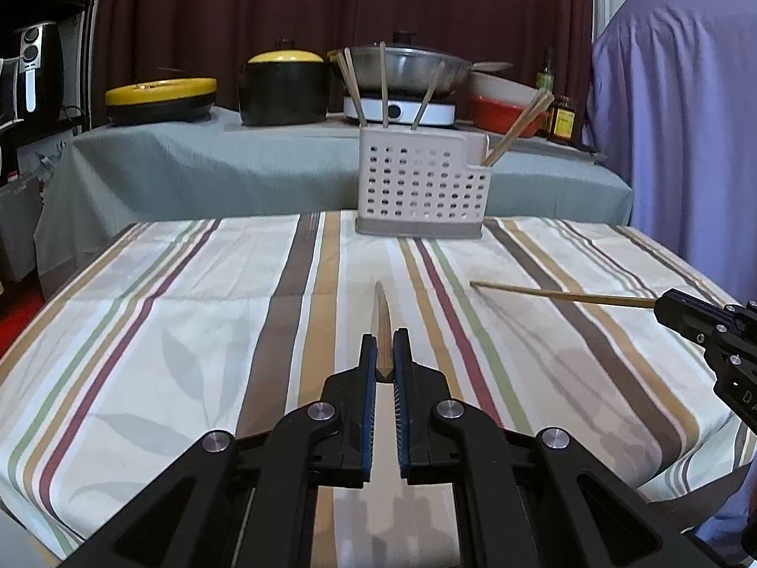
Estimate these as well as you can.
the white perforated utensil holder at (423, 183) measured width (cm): 18.1
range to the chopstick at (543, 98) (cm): 35.4
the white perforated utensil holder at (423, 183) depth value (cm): 43.8
